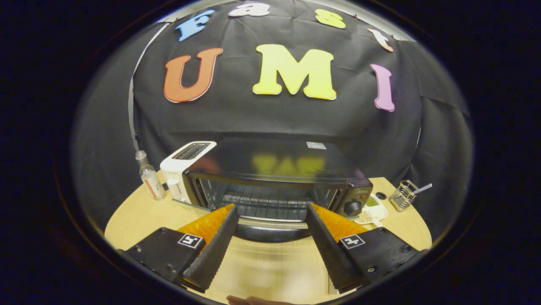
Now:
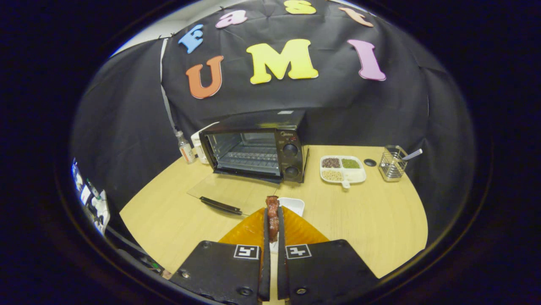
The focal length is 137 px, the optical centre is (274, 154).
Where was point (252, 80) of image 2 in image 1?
[256, 89]
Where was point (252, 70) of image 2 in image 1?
[257, 75]
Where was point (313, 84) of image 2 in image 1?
[329, 107]
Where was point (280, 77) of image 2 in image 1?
[292, 91]
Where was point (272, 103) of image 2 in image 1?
[275, 124]
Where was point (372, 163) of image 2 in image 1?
[382, 196]
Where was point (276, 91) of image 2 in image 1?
[283, 109]
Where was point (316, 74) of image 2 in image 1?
[334, 96]
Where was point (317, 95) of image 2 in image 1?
[331, 121]
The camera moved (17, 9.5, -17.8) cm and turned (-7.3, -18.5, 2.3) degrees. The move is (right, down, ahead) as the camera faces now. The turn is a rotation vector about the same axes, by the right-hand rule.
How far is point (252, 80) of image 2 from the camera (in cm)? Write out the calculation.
Same point in image 1: (256, 89)
Lens distortion: too large to triangulate
Depth ≈ 60.1 cm
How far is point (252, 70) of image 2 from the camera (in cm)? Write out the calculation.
Same point in image 1: (257, 75)
Lens distortion: too large to triangulate
Depth ≈ 57.3 cm
